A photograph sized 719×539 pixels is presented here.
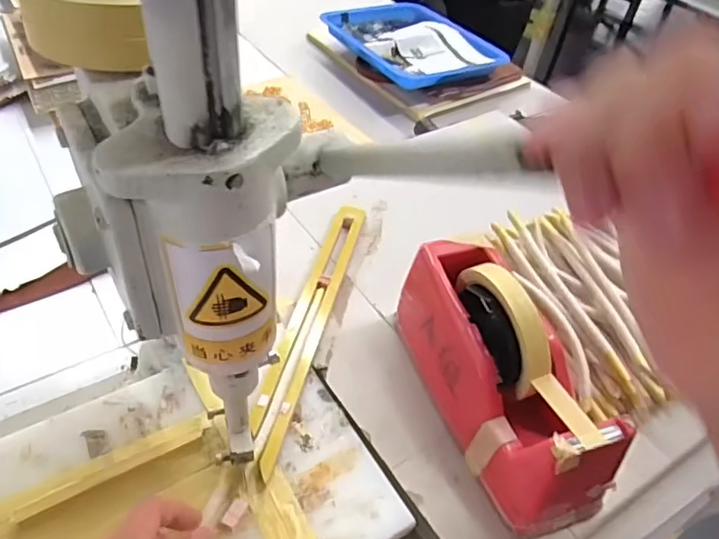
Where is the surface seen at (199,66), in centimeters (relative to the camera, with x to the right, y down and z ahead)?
(-5.7, -7.2, 19.4)

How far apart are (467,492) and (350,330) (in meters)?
0.162

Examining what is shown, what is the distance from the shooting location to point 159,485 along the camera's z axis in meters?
0.389

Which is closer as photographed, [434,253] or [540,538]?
[540,538]

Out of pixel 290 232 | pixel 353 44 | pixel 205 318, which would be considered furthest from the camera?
pixel 353 44

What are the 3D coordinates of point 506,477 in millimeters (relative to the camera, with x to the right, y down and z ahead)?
(96, 138, 387)

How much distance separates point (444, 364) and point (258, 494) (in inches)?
6.47

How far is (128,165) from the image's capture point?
206mm

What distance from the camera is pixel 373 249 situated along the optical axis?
576 millimetres

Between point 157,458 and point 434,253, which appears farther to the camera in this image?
point 434,253

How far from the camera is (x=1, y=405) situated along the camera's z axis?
18.98 inches

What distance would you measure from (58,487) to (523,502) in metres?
0.312

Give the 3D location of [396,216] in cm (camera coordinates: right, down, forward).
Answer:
(3.8, -5.8, 61.6)

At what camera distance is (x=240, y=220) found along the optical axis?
0.752 feet

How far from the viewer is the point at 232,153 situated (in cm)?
21.7

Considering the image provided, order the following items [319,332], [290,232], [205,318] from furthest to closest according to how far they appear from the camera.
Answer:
[290,232] → [319,332] → [205,318]

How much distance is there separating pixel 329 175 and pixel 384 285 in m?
0.234

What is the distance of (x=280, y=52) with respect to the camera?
96.9 centimetres

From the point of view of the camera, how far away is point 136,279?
9.83 inches

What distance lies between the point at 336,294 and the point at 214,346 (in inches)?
9.63

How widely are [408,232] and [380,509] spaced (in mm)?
288

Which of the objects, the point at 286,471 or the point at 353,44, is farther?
the point at 353,44

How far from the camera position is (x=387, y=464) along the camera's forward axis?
0.420m
